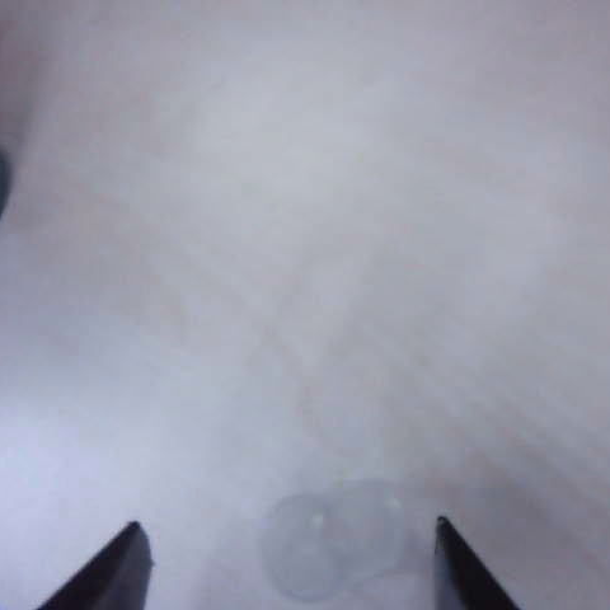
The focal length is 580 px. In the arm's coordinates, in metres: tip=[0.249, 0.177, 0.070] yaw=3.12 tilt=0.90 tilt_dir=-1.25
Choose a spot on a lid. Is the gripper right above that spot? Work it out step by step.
Lid: pixel (333, 545)
Spot straight below the gripper: (385, 512)
Error right in the picture ~ -0.013 m
Error up in the picture ~ -0.008 m
Picture right, in the arm's axes = (cos(yaw), sin(yaw)) = (cos(3.12), sin(3.12)) = (-1.000, 0.022)
Picture up, in the arm's axes = (-sin(yaw), cos(yaw)) = (-0.022, -1.000)
Move = error right * picture right + error up * picture up = -0.013 * (-1.000, 0.022) + (-0.008) * (-0.022, -1.000) = (0.013, 0.008) m
Target = tip + move = (0.249, 0.177) + (0.013, 0.008) = (0.262, 0.185) m
Distance to move = sqrt(0.013**2 + 0.008**2) = 0.015 m
Lined up (within 0.02 m)? 0.015 < 0.02, so yes
